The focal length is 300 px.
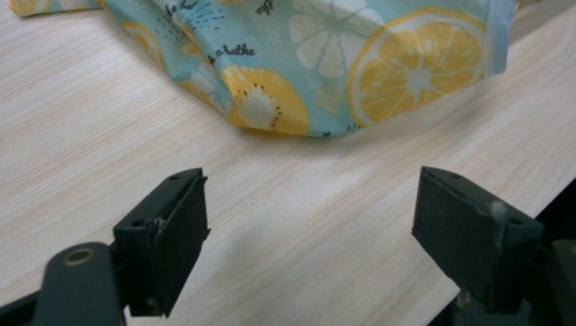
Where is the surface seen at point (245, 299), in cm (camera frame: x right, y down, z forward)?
(-1.7, 5.4, 11.7)

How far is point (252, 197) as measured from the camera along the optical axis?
0.442 ft

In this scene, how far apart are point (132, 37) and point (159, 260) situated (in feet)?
0.54

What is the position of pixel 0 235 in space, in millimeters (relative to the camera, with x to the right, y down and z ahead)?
(-128, 32, 131)

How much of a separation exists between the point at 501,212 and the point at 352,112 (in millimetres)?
77

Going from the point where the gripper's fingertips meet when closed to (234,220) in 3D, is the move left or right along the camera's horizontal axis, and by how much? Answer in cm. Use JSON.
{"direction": "left", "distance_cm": 3.3}

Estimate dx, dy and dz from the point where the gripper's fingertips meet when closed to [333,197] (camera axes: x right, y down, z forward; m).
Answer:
(0.011, 0.008, 0.020)

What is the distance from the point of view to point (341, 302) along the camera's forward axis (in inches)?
4.54

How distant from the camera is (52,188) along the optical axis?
0.459 feet

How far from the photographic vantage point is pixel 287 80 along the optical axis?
13.2 cm

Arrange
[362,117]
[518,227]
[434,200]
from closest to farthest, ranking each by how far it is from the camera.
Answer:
[518,227] → [434,200] → [362,117]

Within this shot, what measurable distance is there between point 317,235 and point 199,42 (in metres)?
0.10

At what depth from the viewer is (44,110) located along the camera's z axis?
0.524 ft

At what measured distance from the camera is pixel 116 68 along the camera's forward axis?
0.560ft

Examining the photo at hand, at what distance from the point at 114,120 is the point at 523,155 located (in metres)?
0.20

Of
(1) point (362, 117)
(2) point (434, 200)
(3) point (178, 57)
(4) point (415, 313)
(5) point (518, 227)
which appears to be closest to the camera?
(5) point (518, 227)

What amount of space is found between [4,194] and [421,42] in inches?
7.82

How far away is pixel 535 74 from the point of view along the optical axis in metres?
0.16

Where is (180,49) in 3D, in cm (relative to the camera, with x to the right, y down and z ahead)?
(-5.8, -6.1, 15.9)

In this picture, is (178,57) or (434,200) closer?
(434,200)

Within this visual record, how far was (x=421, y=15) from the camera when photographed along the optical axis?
0.11 m

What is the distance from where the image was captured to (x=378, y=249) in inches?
4.85

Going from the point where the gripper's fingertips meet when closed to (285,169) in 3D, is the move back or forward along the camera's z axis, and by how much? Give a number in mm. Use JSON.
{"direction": "forward", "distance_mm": 27}

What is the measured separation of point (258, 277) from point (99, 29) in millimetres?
181

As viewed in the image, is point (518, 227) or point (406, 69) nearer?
point (518, 227)

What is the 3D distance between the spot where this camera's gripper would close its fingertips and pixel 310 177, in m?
0.02

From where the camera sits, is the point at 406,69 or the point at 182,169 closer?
the point at 406,69
